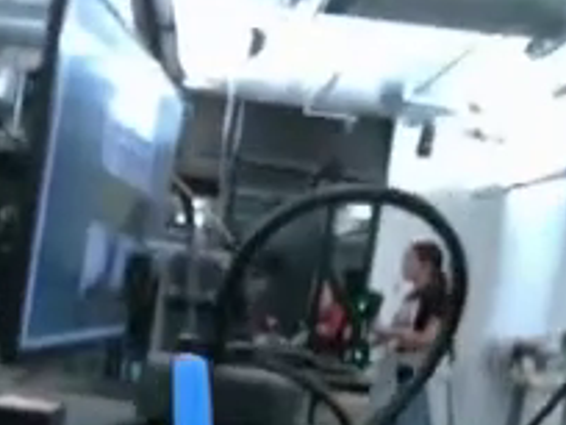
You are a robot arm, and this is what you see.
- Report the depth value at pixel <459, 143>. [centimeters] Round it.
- It's 579 cm away.
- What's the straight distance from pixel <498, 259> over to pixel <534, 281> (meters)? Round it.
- About 0.25 m apart.
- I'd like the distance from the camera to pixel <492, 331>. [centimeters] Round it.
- About 573 cm from the camera.
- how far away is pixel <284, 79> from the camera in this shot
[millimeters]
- I'd estimate 5541 mm.
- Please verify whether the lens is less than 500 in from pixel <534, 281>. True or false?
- true
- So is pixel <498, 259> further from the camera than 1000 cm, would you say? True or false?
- false
